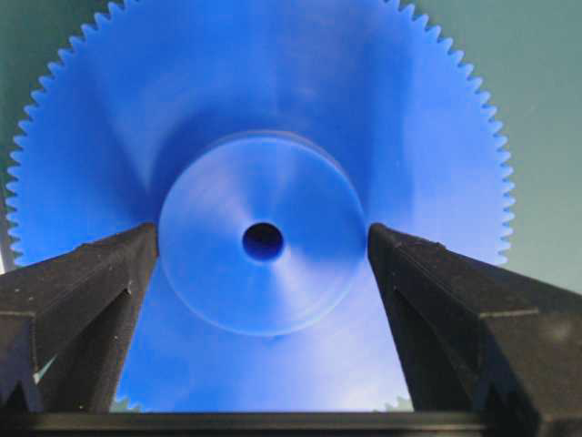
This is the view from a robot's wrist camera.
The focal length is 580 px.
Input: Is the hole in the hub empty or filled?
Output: It looks empty
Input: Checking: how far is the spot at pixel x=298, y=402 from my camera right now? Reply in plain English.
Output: The range from the camera to the spot at pixel x=298, y=402 is 203 millimeters.
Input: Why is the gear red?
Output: The gear isn't red; it's blue.
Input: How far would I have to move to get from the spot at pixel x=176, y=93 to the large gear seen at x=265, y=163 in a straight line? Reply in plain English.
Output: The distance of the spot at pixel x=176, y=93 from the large gear seen at x=265, y=163 is about 34 millimeters.
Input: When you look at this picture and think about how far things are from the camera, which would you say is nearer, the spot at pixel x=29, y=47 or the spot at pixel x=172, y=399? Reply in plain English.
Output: Comparing how far the spot at pixel x=29, y=47 and the spot at pixel x=172, y=399 are from the camera, the nearer is the spot at pixel x=29, y=47.
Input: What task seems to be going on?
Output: Gripping a gear by its hub
